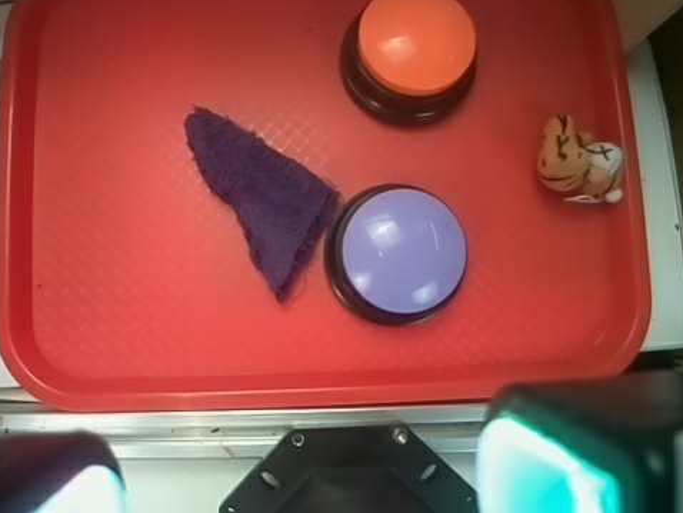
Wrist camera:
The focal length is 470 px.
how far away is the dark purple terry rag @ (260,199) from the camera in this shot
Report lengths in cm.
29.2

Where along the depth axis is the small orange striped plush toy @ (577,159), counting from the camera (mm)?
289

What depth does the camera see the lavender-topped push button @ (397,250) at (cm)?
27.5

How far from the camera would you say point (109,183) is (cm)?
29.5

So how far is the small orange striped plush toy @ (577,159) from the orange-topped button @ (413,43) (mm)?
119

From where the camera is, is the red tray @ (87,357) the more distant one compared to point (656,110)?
No

